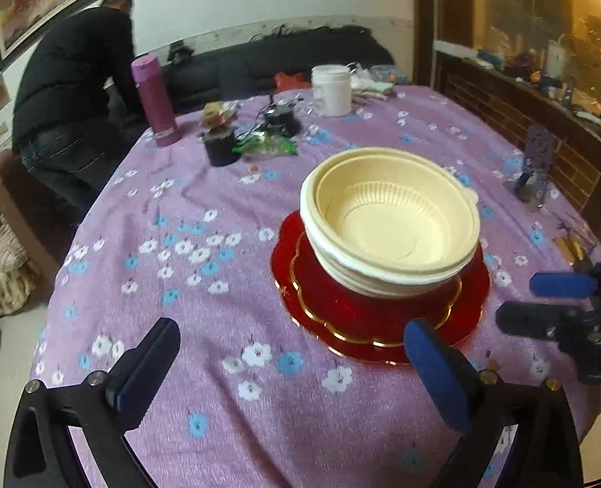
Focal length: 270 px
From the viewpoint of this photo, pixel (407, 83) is 110.2 cm away.
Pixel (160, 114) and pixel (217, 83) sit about 98.8 cm from each other.
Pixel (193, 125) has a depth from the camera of 58.2 cm.
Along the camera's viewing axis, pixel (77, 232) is 34.6 cm out.
